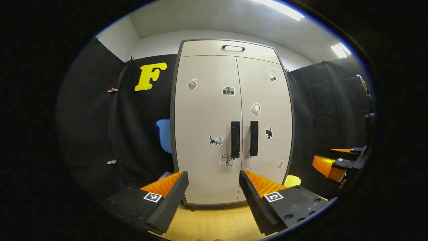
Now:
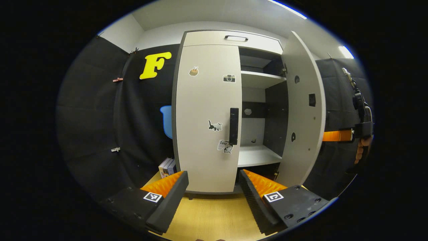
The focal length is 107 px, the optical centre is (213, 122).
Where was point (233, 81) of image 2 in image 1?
[232, 93]
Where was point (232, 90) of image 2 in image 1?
[232, 103]
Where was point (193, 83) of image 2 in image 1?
[192, 96]
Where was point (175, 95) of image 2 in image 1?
[173, 108]
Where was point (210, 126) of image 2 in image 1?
[211, 141]
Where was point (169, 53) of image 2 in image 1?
[164, 64]
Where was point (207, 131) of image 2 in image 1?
[208, 145]
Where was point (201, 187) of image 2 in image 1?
[204, 199]
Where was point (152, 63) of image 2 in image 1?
[147, 74]
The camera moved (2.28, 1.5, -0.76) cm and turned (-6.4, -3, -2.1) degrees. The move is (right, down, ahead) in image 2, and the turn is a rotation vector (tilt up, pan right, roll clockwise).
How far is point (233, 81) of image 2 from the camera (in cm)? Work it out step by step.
Same point in image 1: (232, 93)
Lens distortion: too large to triangulate
Estimated depth ~ 38.9 cm
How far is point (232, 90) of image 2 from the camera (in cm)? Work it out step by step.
Same point in image 1: (232, 103)
Lens distortion: too large to triangulate
Estimated depth ~ 39.3 cm
